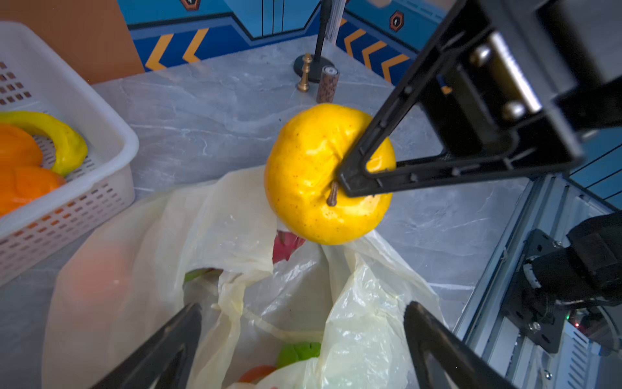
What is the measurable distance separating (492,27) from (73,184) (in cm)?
31.2

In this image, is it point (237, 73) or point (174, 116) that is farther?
point (237, 73)

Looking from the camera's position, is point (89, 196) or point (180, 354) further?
point (89, 196)

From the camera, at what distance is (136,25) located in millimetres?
436

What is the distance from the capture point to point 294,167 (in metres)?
0.11

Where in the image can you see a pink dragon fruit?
(286, 244)

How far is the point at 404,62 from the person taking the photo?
0.65 meters

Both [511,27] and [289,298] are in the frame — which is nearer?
[511,27]

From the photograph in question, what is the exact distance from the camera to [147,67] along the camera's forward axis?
0.49 meters

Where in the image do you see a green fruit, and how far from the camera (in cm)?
(298, 350), 23.1 cm

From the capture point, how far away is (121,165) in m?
0.23

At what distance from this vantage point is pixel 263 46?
24.96 inches

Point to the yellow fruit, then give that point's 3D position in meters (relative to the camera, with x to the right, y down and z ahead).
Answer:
(316, 175), at (0.006, -0.007, 0.108)

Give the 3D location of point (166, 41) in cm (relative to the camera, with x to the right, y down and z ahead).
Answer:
(-30.8, -31.5, 48.7)

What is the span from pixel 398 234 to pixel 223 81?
48.5 cm

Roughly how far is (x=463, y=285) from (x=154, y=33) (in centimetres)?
73.2

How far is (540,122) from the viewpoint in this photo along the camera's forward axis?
73mm

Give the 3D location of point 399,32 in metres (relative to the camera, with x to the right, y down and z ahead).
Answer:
(0.275, -0.427, 0.626)

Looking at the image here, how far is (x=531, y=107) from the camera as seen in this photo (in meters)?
0.07

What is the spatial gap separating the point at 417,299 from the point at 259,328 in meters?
0.18
